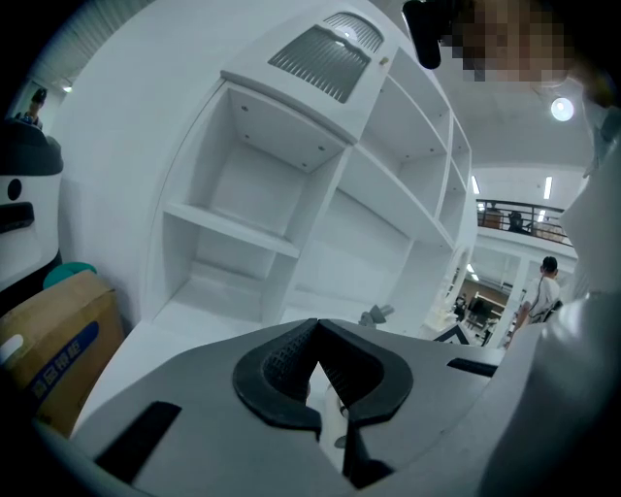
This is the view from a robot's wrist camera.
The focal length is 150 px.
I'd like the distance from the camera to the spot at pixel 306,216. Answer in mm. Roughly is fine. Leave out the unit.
328

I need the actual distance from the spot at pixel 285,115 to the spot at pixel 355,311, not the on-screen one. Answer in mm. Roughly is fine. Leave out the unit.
815

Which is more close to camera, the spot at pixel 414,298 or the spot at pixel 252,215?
spot at pixel 252,215

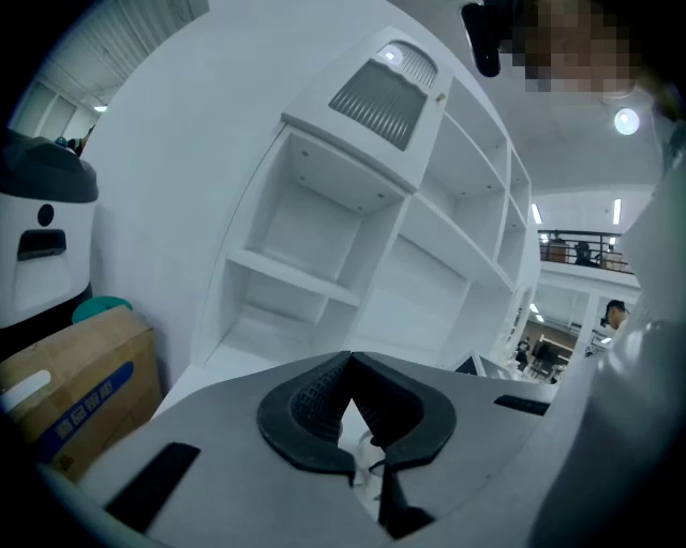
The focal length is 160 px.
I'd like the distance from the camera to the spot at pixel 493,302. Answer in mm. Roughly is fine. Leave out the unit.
614

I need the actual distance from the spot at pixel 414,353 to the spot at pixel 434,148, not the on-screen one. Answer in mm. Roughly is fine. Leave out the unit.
887

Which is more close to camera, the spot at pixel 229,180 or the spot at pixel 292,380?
spot at pixel 292,380

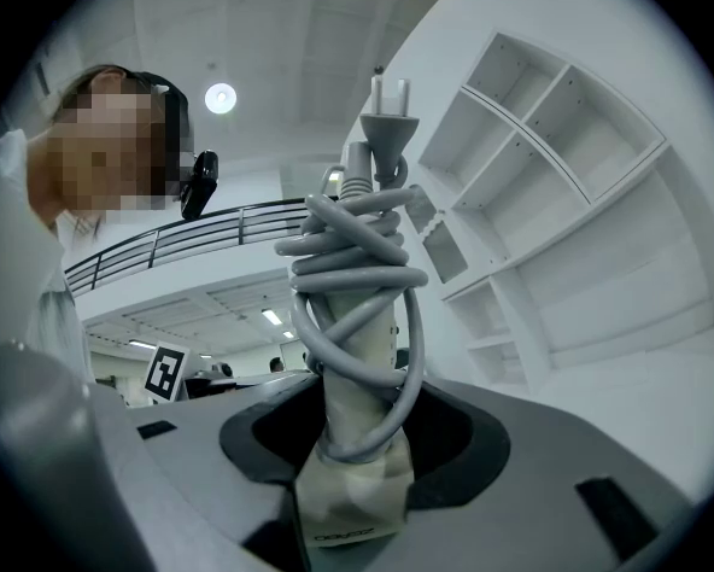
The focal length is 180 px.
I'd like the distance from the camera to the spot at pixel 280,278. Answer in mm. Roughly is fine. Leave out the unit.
2357

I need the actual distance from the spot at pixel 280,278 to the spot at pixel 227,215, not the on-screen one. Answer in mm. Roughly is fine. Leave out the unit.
1254

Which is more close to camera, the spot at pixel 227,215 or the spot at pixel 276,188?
spot at pixel 227,215

